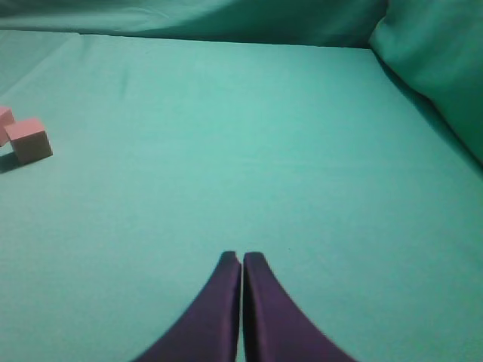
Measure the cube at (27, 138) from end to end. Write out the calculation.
Real size ≈ 4.0 cm
Edges: (22, 121), (35, 160)
Apparent size = √((35 - 22)² + (160 - 121)²) = 41 px
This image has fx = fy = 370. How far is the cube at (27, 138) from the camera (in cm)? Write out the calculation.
Depth = focal length × real size / apparent size = 370 × 4.0 / 41 = 36.1 cm
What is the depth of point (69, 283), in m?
0.257
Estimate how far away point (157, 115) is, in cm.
44.2
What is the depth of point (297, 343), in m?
0.070
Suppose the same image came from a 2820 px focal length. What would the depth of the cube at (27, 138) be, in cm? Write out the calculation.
Depth = focal length × real size / apparent size = 2820 × 4.0 / 41 = 275.1 cm
